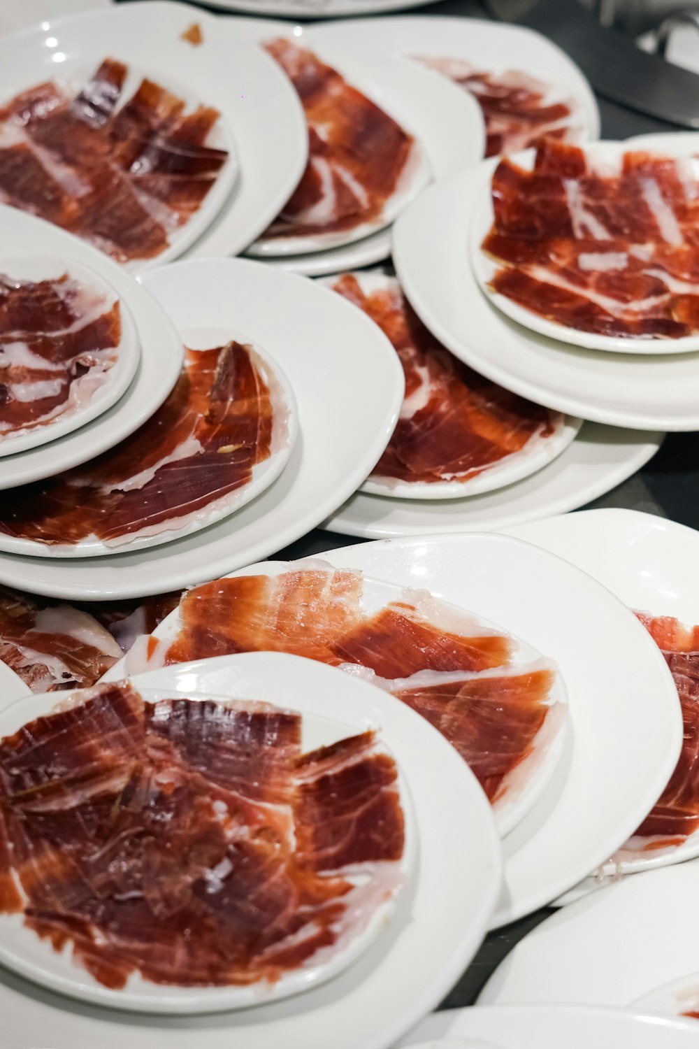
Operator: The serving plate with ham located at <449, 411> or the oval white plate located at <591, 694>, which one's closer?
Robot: The closer one is the oval white plate.
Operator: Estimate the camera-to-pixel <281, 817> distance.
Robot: 20.4 inches, roughly.
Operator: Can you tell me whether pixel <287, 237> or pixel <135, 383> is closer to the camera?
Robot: That's pixel <135, 383>.
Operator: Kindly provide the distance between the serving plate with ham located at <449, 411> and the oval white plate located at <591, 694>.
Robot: I get 7.2 inches.
